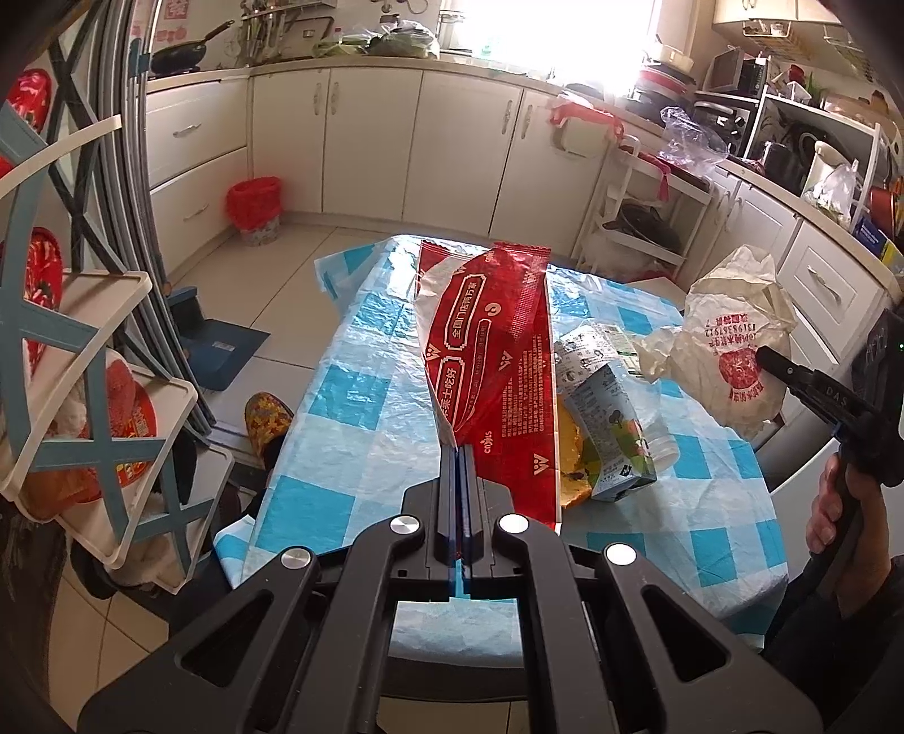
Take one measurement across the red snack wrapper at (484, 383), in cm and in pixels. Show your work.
Actual size ~ 4.9 cm
Endpoints: (430, 386), (553, 380)
Size in the image = sqrt((553 - 430)**2 + (386 - 380)**2) = 123 px
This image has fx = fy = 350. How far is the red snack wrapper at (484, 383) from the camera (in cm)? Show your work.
Depth = focal length * actual size / size in the image = 350 * 4.9 / 123 = 13.9 cm
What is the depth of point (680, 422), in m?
0.321
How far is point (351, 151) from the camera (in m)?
1.154
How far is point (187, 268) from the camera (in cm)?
101.5
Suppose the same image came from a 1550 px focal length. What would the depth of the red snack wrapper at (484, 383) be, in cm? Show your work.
Depth = focal length * actual size / size in the image = 1550 * 4.9 / 123 = 61.7 cm
